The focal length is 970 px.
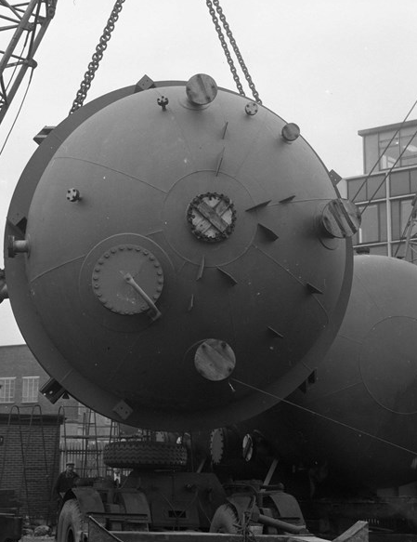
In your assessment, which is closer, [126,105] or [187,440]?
[126,105]

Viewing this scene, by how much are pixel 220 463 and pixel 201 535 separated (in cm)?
339

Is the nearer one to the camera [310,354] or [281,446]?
[310,354]

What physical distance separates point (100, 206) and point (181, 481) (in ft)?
8.76

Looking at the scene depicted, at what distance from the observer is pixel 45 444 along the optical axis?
2329 centimetres

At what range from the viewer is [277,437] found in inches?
426

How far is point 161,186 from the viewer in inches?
305

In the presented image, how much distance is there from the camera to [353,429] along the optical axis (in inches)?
411

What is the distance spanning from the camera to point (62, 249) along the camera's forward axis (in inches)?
315

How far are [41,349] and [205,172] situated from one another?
220cm

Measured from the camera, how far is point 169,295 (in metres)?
7.63

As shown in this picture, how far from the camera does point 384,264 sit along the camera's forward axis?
1109 centimetres

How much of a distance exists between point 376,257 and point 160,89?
3.96 meters

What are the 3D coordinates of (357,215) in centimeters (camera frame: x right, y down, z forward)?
(125, -47, 820)

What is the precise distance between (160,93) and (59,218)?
143 cm

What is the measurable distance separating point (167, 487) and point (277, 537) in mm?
1682

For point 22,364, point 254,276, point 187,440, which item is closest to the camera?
point 254,276

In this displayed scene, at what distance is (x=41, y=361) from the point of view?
27.9 feet

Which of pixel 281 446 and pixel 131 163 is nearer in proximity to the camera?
pixel 131 163

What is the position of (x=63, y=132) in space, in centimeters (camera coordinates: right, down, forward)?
(-143, -136, 948)

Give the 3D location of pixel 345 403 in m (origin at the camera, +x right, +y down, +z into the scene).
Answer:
(1.45, 1.39, 10.35)

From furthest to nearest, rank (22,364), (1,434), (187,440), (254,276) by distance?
(22,364), (1,434), (187,440), (254,276)

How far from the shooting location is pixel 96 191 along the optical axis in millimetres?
7910
